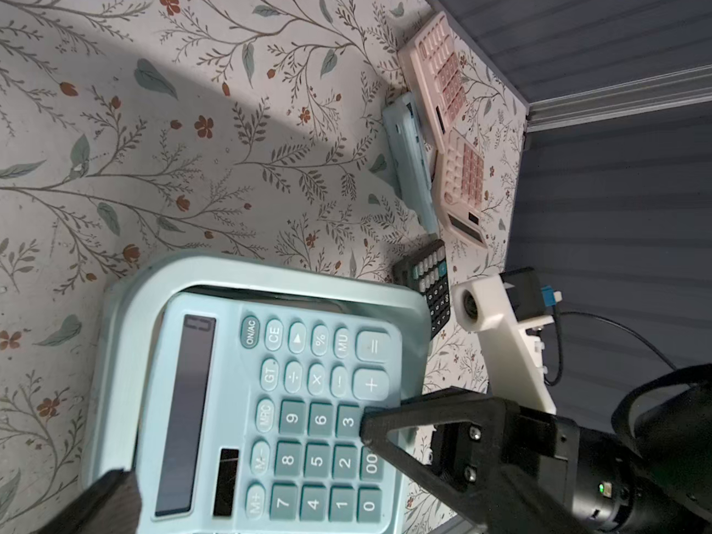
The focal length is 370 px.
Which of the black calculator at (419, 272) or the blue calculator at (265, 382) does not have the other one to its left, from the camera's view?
The blue calculator.
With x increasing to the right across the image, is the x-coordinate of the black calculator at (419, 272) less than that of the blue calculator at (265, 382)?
No.
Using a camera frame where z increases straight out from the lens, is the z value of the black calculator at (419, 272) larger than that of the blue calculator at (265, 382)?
Yes.
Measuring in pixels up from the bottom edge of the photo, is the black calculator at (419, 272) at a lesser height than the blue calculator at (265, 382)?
No.
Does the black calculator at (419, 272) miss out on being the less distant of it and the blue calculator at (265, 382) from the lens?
Yes.
